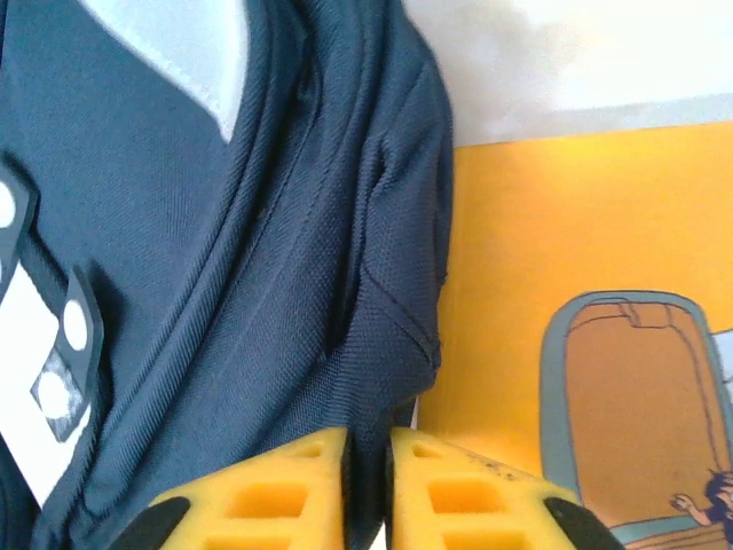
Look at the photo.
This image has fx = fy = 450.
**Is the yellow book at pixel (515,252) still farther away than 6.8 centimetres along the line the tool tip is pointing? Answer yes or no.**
no

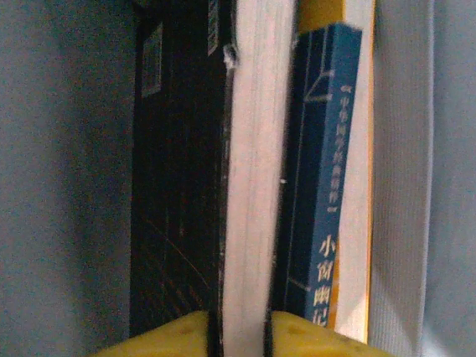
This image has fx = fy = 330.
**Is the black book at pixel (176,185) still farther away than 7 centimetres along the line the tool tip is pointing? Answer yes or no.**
no

